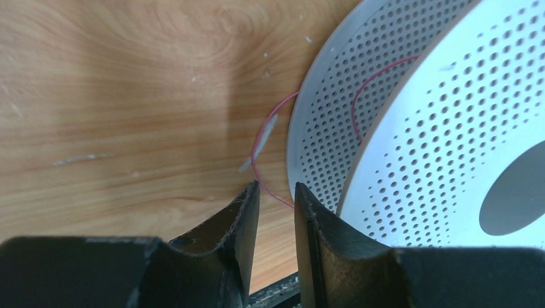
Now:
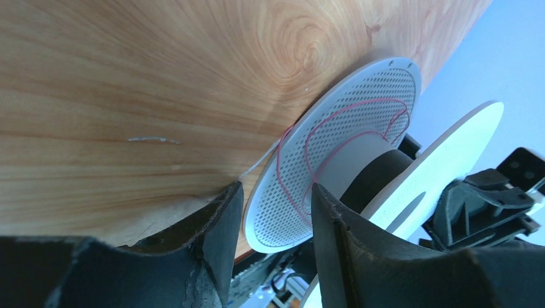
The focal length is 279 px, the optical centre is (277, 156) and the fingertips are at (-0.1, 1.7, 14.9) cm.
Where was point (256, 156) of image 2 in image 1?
[246, 143]
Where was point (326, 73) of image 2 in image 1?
[287, 25]
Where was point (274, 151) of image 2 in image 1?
[278, 130]
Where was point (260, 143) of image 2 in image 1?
[239, 130]
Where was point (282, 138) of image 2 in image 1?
[280, 113]
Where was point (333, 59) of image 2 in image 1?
[285, 6]
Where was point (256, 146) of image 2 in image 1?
[235, 134]
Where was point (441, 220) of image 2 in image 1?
out of view
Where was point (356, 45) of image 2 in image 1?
out of view
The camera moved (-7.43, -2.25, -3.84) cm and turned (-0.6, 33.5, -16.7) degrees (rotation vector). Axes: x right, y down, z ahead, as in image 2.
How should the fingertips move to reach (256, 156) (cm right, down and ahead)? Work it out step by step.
Match in image 1: (246, 143)
Lens distortion: small
Without the rotation = (246, 143) rotated by (0.6, -33.5, 16.7) degrees = (55, 96)
Shift in x = 55 - 256 = -201 px
Pixels from centre = 55 - 277 = -222 px
Depth = (focal length * move right - pixels from centre * move ahead) / shift = (279 * (-7.43) - (-222) * (-3.84)) / (-201) = (-2072.97 - 852.48) / (-201) = -2925.45 / (-201) = 14.6 cm
Right of the camera = (x - centre x) * depth / focal length = (256 - 277) * 14.6 / 279 = -1.1 cm
Down from the camera = (y - centre y) * depth / focal length = (156 - 156) * 14.6 / 279 = 0.0 cm
Offset = (right, down, depth) - fingertips = (-1.1, 0.0, 14.6) - (-0.1, 1.7, 14.9) = (-1.0, -1.7, -0.3) cm
Would closing now pinch that exact spot? maybe
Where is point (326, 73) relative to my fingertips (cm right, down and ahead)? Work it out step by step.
Match in image 1: (287, 25)
Lens distortion: small
Without the rotation = (287, 25) rotated by (0.6, -33.5, 16.7) degrees = (156, -11)
Shift in x = 156 - 326 = -170 px
Pixels from centre = 156 - 277 = -121 px
Depth = (focal length * move right - pixels from centre * move ahead) / shift = (279 * (-7.43) - (-121) * (-3.84)) / (-170) = (-2072.97 - 464.64) / (-170) = -2537.61 / (-170) = 14.9 cm
Right of the camera = (x - centre x) * depth / focal length = (326 - 277) * 14.9 / 279 = 2.6 cm
Down from the camera = (y - centre y) * depth / focal length = (73 - 156) * 14.9 / 279 = -4.4 cm
Offset = (right, down, depth) - fingertips = (2.6, -4.4, 14.9) - (-0.1, 1.7, 14.9) = (2.7, -6.1, 0.0) cm
Would closing now pinch that exact spot? no
